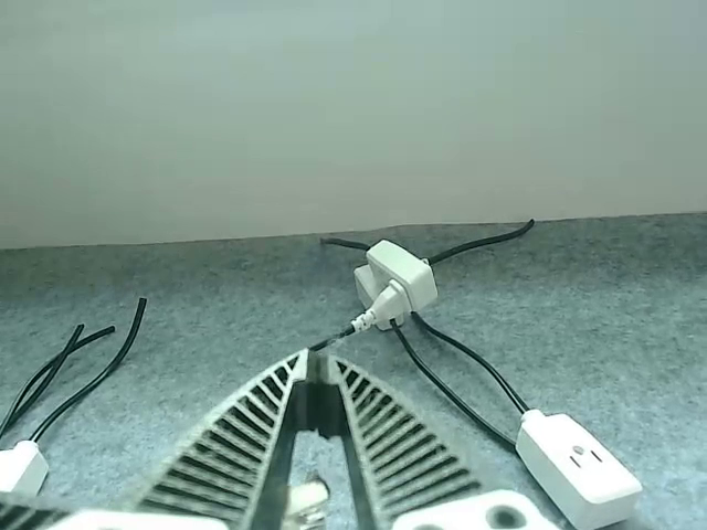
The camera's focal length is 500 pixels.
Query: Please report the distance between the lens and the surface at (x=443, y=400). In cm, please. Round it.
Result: It's about 28 cm away.
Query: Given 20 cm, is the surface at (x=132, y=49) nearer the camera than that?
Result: No.
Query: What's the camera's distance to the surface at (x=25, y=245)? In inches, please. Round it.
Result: It's 21 in away.
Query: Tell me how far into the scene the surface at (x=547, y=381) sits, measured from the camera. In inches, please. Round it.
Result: About 11 in from the camera.
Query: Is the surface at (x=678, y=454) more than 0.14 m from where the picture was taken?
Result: Yes.
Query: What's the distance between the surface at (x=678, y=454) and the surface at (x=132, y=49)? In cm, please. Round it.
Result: Around 46 cm.
